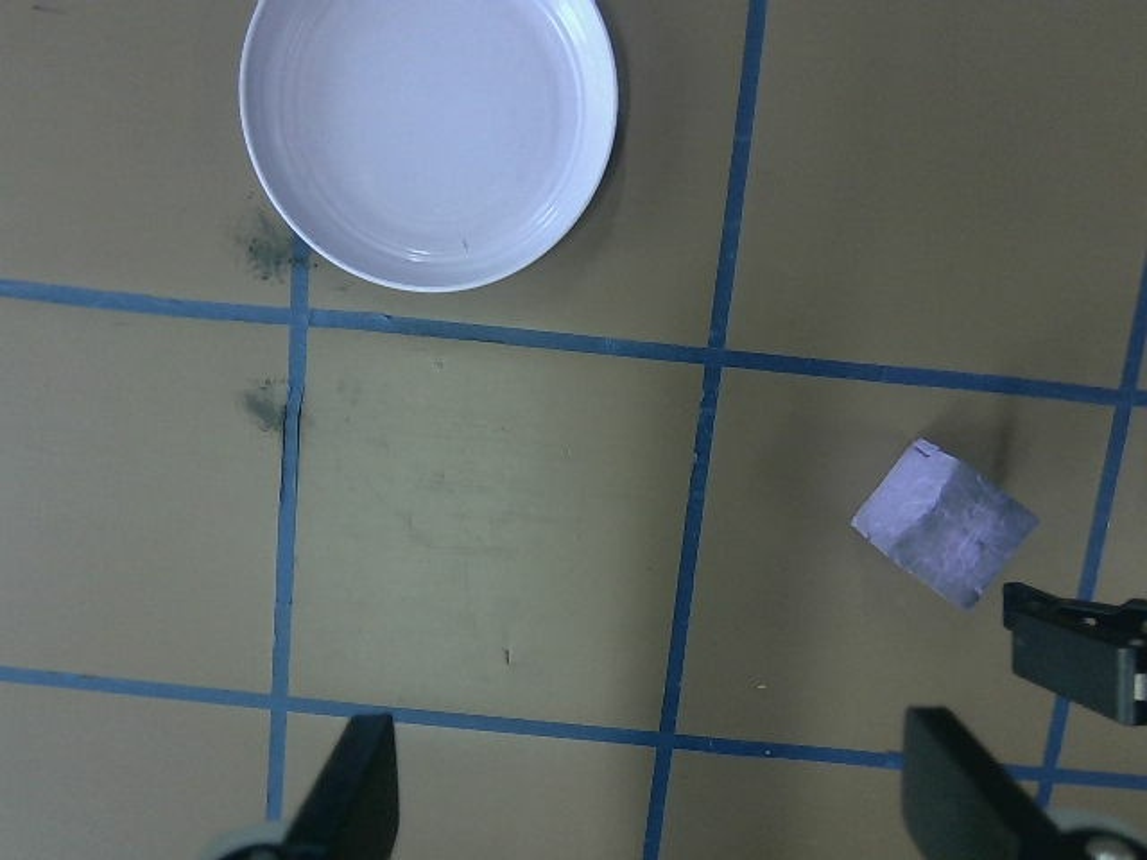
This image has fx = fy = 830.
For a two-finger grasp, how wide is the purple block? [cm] 7.8 centimeters
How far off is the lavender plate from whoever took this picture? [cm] 45.8 centimeters
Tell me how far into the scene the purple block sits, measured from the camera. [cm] 43.1 centimeters
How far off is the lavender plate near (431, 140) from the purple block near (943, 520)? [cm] 34.3 centimeters
